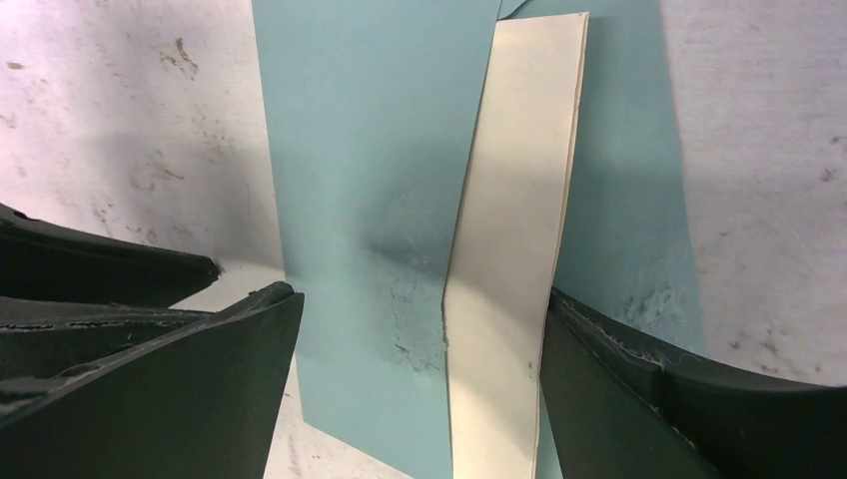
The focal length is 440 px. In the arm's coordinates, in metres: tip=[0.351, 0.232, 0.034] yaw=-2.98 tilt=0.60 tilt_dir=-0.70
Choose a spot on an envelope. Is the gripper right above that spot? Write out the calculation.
Envelope: at (375, 64)
Spot straight below the gripper: (431, 268)
Gap right in the image ≈ -0.024 m
Gap up in the image ≈ 0.071 m
Image right, in the arm's axes = (cos(yaw), sin(yaw)) = (cos(-2.98), sin(-2.98)) = (-0.987, -0.161)
Image up, in the arm's axes = (-sin(yaw), cos(yaw)) = (0.161, -0.987)
Move = gap right · image right + gap up · image up = -0.024 · (-0.987, -0.161) + 0.071 · (0.161, -0.987) = (0.035, -0.066) m
Goal = tip + move = (0.351, 0.232) + (0.035, -0.066) = (0.386, 0.166) m
Distance to move = √(0.035² + (-0.066)²) = 0.075 m
Lined up (within 0.02 m)? 0.075 ≥ 0.02, so no
